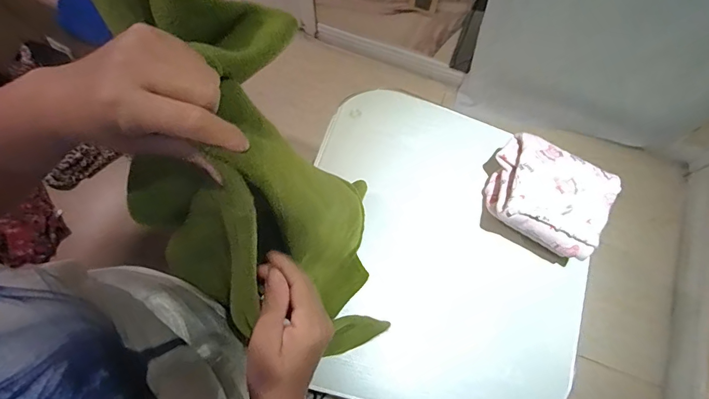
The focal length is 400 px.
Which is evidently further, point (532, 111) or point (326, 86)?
point (326, 86)

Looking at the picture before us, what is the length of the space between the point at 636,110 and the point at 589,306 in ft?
2.11

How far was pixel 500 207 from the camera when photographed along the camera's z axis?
0.68 m

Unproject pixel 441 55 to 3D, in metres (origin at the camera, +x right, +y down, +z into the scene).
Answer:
(0.305, -0.505, 1.399)

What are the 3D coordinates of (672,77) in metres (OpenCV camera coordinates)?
(0.896, -0.344, 1.125)

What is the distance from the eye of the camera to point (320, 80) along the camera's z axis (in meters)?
1.55

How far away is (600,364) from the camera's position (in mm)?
1285

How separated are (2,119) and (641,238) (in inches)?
63.87

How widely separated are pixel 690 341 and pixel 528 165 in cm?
103.5

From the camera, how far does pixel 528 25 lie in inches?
44.82

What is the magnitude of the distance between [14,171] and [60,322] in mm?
147

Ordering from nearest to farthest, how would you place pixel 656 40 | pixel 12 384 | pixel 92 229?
pixel 12 384 → pixel 92 229 → pixel 656 40

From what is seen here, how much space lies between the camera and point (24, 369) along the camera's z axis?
0.628 ft

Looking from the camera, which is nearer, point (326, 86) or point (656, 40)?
point (656, 40)

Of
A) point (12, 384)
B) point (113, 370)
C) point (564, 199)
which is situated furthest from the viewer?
point (564, 199)

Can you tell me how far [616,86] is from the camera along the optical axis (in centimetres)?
119.8

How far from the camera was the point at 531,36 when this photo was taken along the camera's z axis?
3.813ft

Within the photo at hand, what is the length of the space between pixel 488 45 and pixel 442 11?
0.18m

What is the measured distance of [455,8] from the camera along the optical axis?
1215 mm

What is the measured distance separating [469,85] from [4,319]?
4.722ft

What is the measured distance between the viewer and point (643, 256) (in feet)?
4.34

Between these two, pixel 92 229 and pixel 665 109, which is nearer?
pixel 92 229

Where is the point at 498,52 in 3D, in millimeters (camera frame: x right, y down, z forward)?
(452, -464, 1259)
